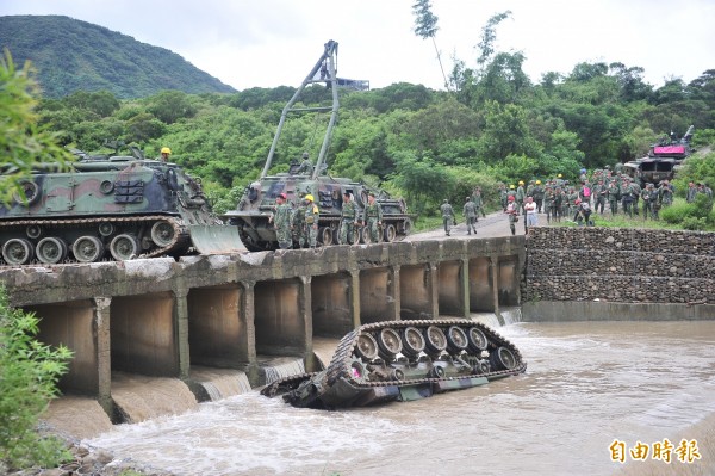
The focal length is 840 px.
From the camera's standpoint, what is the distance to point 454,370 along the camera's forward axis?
17.1 m

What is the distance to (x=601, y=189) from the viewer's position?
113 ft

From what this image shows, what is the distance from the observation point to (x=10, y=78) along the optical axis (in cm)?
400

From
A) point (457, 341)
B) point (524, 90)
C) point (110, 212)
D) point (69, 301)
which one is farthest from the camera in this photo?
point (524, 90)

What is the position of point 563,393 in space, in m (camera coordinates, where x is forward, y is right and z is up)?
(16.64, 4.05, -3.05)

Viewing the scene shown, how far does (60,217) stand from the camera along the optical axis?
21.0 m

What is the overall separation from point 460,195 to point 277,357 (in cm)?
2651

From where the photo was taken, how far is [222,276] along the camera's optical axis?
1708cm

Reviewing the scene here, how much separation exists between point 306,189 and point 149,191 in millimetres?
6257

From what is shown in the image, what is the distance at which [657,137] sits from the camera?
58.0m

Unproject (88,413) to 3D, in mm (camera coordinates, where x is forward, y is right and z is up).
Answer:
(13312, -4238, -2763)

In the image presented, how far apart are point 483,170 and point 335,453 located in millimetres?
36864

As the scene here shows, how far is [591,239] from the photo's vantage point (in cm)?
2798

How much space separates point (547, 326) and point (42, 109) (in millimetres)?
37737

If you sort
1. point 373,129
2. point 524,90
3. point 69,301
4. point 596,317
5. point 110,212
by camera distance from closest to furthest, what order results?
point 69,301 < point 110,212 < point 596,317 < point 373,129 < point 524,90

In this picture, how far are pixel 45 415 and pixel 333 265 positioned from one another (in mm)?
9049

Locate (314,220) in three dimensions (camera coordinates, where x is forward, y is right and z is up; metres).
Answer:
(22.86, -1.18, 0.48)

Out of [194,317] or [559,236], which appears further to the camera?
[559,236]

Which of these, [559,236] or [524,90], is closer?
[559,236]

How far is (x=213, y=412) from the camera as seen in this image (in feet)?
50.0

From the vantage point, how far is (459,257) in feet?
85.7

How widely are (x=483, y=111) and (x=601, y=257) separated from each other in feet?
96.8

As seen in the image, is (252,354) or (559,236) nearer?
(252,354)
